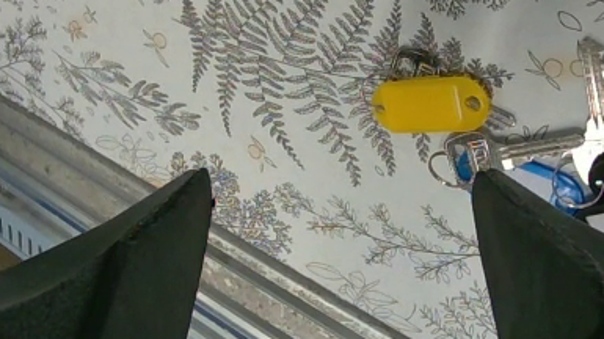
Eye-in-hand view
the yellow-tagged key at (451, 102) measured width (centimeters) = 2.1
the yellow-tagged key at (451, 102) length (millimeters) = 47
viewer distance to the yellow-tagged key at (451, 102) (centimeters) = 23.2
